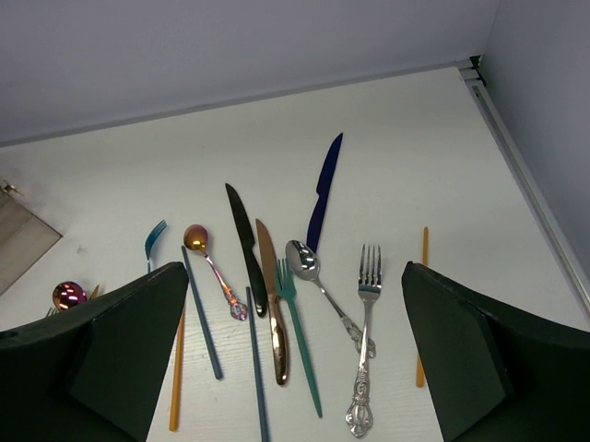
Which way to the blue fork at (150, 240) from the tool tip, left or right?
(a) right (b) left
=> (b)
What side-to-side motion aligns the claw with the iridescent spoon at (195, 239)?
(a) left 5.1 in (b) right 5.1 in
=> (a)
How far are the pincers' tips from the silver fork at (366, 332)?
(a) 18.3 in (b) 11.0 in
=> (b)
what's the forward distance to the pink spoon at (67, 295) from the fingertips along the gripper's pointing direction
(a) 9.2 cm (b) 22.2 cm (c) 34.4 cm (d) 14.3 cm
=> (d)
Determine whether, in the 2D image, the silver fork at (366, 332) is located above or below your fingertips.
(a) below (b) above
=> (a)
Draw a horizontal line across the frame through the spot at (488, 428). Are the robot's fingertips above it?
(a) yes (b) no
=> (a)
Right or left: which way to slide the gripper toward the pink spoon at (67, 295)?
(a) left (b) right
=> (a)
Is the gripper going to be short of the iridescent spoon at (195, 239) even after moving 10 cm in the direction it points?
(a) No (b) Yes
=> (b)
